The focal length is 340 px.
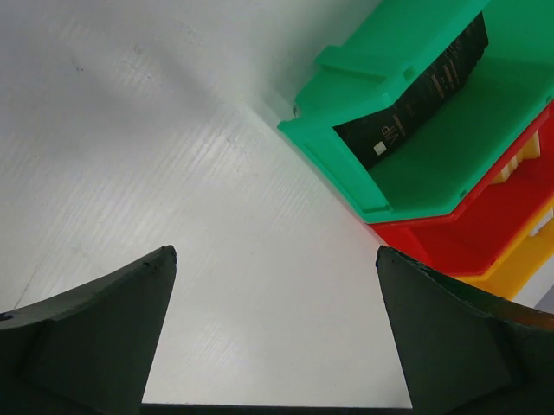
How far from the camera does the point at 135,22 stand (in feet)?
0.54

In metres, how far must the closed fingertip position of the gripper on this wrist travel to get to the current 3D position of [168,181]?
0.10

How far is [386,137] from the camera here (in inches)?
10.27

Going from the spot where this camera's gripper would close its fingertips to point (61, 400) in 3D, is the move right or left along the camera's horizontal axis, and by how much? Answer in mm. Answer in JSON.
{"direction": "left", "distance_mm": 45}

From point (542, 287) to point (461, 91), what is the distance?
651mm

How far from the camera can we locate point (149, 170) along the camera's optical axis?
7.91 inches

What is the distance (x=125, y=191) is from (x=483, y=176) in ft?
0.77

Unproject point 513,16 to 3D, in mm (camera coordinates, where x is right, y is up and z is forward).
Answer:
(162, 135, 231)

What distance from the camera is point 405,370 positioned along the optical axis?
0.12 m

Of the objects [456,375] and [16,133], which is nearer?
[456,375]

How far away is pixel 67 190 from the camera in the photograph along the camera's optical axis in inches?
7.24

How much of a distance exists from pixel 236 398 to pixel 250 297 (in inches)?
5.35

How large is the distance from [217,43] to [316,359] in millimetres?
344

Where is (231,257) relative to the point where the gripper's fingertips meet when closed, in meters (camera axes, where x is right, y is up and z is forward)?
(-0.035, -0.017, 0.112)

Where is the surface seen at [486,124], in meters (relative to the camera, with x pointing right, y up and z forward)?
(0.148, 0.063, 0.239)

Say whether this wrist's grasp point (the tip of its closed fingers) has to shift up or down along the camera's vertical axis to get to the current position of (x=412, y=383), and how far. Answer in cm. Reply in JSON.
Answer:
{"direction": "down", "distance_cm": 3.9}

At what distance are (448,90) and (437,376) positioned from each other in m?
0.24

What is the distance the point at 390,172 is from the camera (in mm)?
267

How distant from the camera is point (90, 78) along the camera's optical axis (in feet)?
0.55

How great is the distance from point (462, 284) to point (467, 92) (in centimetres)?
21.9

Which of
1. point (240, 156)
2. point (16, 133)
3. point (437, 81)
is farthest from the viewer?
point (437, 81)

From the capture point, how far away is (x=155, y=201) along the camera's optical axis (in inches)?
8.32

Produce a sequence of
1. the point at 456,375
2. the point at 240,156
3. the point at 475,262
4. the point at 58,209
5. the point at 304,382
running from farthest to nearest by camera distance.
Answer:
the point at 304,382, the point at 475,262, the point at 240,156, the point at 58,209, the point at 456,375

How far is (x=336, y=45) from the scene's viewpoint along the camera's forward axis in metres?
0.22

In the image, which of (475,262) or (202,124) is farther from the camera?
(475,262)

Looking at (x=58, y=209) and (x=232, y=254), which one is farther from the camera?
(x=232, y=254)

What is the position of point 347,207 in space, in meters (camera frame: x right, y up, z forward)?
(0.060, 0.005, 0.299)
